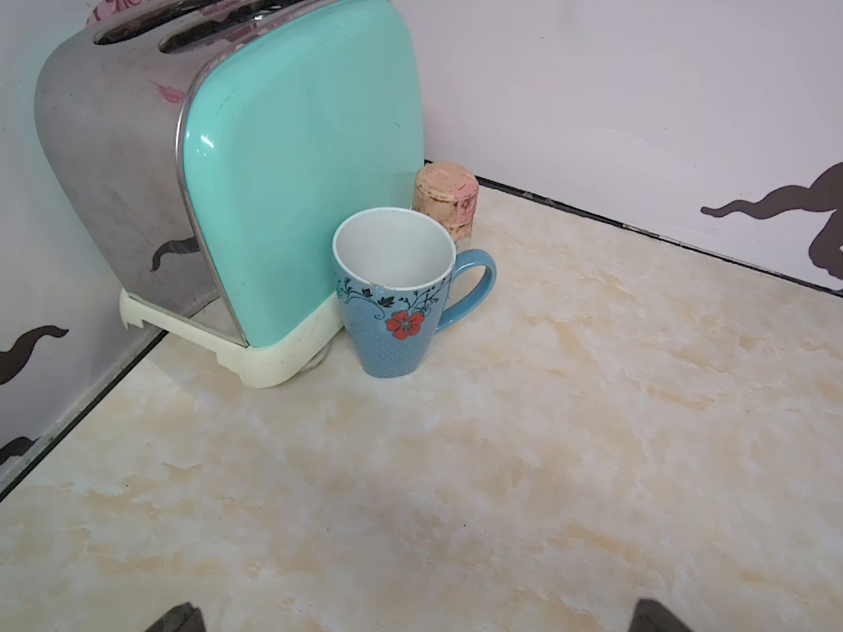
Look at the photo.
Query: If the mug tows the toaster behind it, which way is the pair heading in the image, left or right?
Result: Right
Query: Which sideways nudge to the toaster is the risky one with the mug nearby, left or right from the camera's view?
Result: Right
Query: With y growing downward, would a filter keeping objects whose y is smaller than the y of the toaster keep the mug?
Result: No
